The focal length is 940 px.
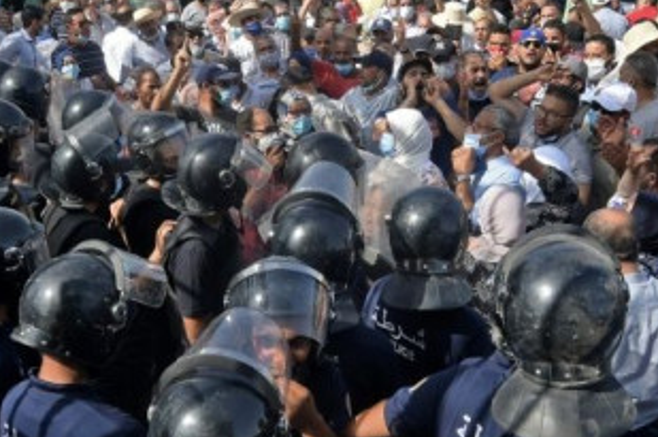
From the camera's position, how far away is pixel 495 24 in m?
9.93

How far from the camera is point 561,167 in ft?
16.9

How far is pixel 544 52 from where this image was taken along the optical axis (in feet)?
25.8

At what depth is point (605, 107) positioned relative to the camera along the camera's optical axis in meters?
5.42

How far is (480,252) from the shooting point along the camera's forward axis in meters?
4.56

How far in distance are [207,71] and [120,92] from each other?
1.03 m

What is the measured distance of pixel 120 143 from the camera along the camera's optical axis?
5.75 m

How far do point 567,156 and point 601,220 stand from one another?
6.40 feet

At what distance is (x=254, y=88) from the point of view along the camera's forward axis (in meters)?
7.55

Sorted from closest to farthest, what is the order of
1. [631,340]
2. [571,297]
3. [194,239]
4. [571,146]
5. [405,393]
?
[571,297], [405,393], [631,340], [194,239], [571,146]

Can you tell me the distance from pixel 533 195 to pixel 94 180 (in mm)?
2232

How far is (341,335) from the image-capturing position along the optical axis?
11.4 feet

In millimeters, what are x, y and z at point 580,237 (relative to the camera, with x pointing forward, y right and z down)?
(2769, 746, 58)

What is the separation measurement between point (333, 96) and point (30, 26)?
187 inches

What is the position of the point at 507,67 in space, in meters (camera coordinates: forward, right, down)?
(8.05, 1.53, -1.28)

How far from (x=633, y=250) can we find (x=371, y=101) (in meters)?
3.66

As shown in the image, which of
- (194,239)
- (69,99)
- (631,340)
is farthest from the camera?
(69,99)

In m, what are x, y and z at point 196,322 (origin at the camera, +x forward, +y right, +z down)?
(4.10, -0.57, 0.46)

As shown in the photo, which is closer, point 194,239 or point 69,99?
point 194,239

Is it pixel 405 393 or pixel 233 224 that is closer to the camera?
pixel 405 393

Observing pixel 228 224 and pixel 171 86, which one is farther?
pixel 171 86

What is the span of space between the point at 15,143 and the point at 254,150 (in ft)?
4.34

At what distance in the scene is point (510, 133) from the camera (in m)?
5.47
